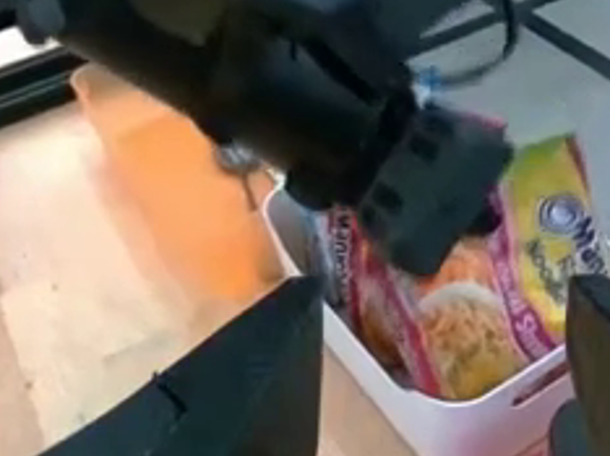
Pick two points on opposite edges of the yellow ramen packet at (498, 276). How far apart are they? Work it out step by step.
Physical size ≈ 12.3 cm
Endpoints: (396, 350), (591, 210)
Size in the image = sqrt((591 - 396)^2 + (350 - 210)^2) = 240 px
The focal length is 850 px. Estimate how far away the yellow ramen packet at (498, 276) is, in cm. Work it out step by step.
Depth = focal length * physical size / size in the image = 850 * 12.3 / 240 = 43.6 cm
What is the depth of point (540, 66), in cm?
229.9
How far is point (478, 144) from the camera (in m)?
0.271
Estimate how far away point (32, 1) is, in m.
0.298
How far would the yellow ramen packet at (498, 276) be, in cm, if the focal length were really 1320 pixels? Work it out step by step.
Depth = focal length * physical size / size in the image = 1320 * 12.3 / 240 = 67.7 cm
